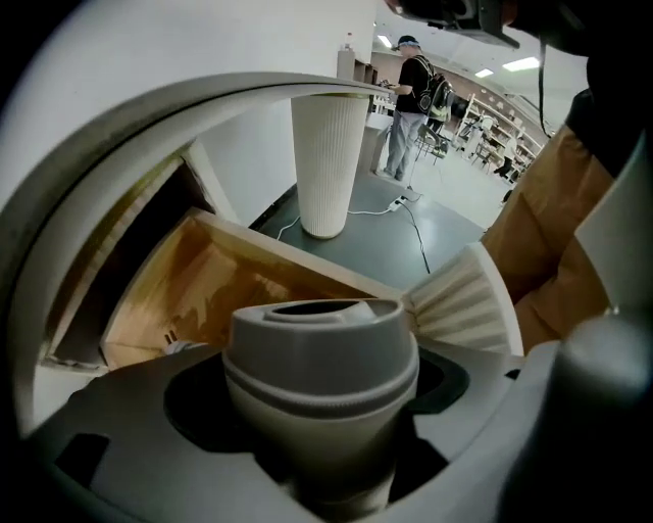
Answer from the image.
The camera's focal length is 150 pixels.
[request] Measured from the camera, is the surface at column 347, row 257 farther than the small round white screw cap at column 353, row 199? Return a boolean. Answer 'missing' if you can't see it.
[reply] missing
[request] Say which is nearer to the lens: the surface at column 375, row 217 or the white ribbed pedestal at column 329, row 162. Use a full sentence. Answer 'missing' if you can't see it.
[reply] Measured from the camera, the closer of the surface at column 375, row 217 and the white ribbed pedestal at column 329, row 162 is the white ribbed pedestal at column 329, row 162.
